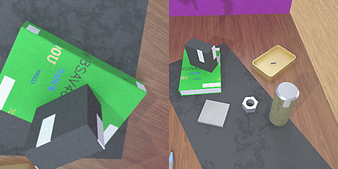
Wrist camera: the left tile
the box at (65, 130) fingertip range: 0.13 m.
the book horizontal side vs hand: Left.
TCP to the book along tool axis: 0.18 m.
